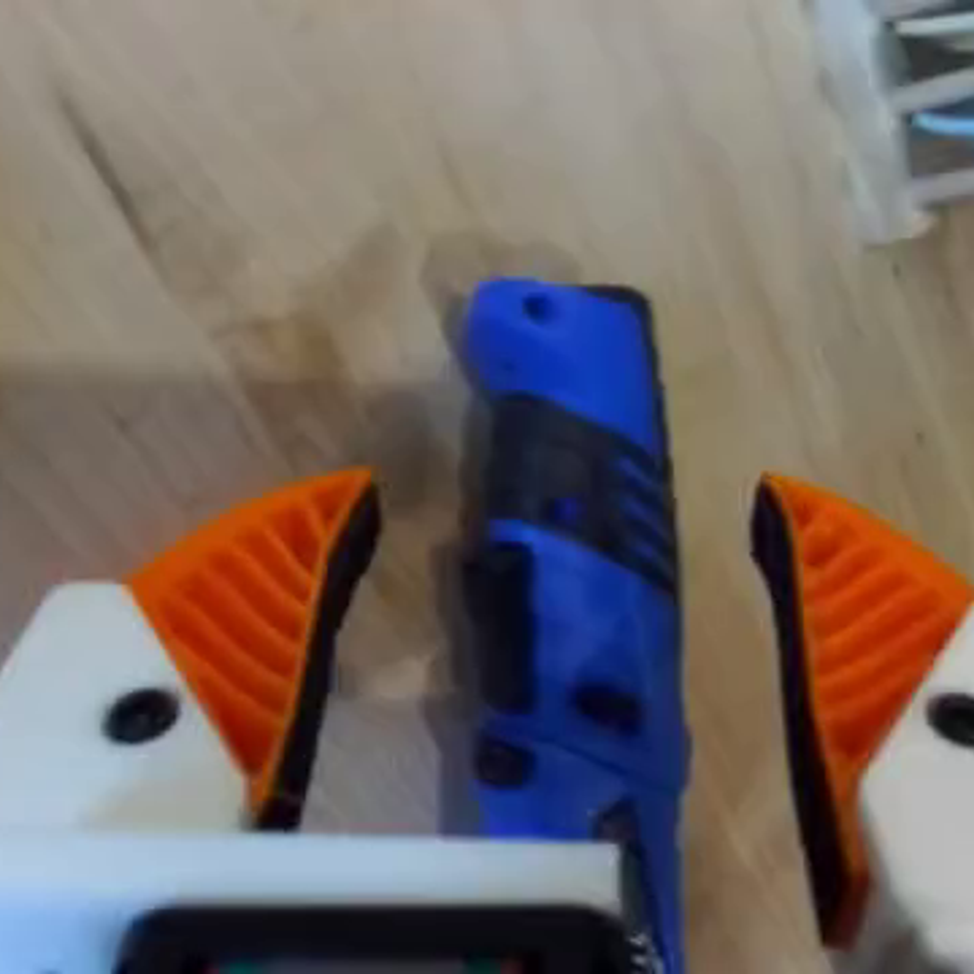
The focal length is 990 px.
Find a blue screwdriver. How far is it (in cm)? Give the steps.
Pixel: (564, 545)
Edges: (468, 631), (676, 622)
Apparent span = √((676 − 468)² + (631 − 622)²) = 208 px
Physical span ≈ 4.4 cm
Depth = focal length × physical span ÷ apparent span = 990 × 4.4 ÷ 208 = 20.9 cm
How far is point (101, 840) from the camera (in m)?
0.132
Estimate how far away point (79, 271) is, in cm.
18.2
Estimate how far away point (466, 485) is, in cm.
23.2
